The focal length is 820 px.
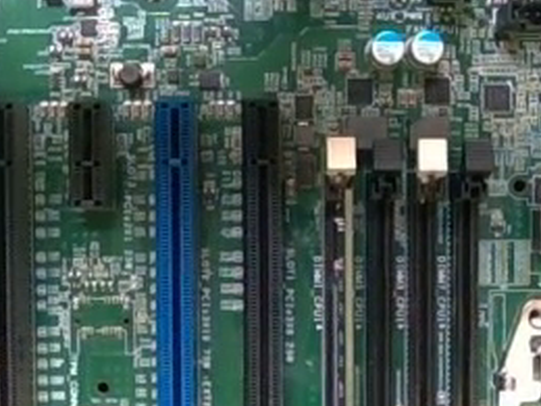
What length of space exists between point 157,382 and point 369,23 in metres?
0.102

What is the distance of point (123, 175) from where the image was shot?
0.202 m

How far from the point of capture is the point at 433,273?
0.199 metres

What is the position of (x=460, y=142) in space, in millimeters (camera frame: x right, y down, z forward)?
(47, -15, 200)

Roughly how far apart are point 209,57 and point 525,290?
0.096 m

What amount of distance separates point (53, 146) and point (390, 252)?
8.6 centimetres

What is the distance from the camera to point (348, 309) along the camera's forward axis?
0.594ft

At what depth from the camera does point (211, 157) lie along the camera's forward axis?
20.1cm

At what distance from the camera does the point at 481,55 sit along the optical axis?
0.656ft

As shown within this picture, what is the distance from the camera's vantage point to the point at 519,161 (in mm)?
200

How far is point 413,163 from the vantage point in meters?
0.196

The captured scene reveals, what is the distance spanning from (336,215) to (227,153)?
0.101 feet

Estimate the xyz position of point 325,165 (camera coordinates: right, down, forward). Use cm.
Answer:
(1.3, -0.9, 18.9)

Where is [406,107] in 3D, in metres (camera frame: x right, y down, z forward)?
(0.033, -0.023, 0.200)

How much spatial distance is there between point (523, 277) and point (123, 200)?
3.93 inches

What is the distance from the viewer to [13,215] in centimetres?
19.7

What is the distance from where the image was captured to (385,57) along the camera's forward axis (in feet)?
0.629
